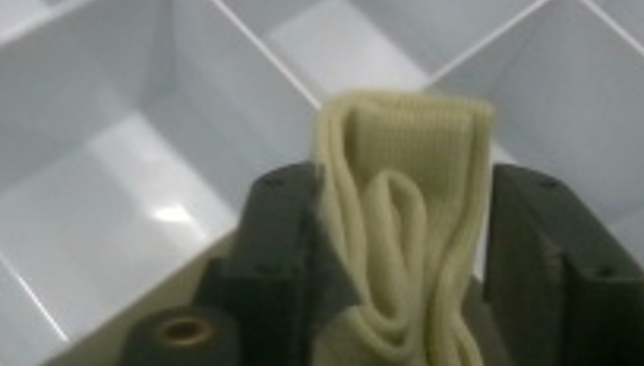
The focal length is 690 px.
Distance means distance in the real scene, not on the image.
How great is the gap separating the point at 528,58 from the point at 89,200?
132mm

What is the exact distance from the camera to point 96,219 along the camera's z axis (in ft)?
0.61

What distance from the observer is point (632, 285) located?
0.07m

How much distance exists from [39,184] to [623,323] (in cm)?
15.9

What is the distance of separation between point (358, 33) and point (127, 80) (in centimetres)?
8.0

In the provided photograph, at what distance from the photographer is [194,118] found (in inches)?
7.92

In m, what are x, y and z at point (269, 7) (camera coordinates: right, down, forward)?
(-0.016, -0.054, 0.209)

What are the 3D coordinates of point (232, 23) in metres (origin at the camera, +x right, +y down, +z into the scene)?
(-0.021, -0.037, 0.159)

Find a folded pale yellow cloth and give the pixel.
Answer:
(405, 269)

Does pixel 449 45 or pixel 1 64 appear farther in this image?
pixel 449 45

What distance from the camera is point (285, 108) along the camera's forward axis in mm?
165

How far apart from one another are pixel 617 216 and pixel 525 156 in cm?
3.3

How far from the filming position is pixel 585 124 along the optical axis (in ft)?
0.66

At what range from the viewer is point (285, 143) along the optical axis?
17.4 cm

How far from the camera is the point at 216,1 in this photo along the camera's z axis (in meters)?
0.16

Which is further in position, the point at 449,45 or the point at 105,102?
the point at 449,45

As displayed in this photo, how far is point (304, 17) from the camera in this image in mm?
225

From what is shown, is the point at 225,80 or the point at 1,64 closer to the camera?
the point at 1,64
